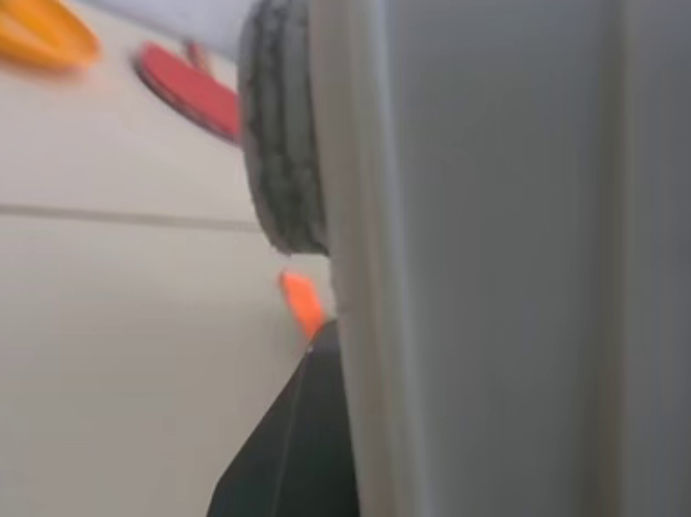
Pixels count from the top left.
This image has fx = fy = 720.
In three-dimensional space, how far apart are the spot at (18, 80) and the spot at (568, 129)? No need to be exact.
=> They're about 44 cm apart.
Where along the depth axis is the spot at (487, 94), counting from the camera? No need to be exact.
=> It's 6 cm away.
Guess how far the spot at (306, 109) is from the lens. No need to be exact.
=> Close to 6 cm.
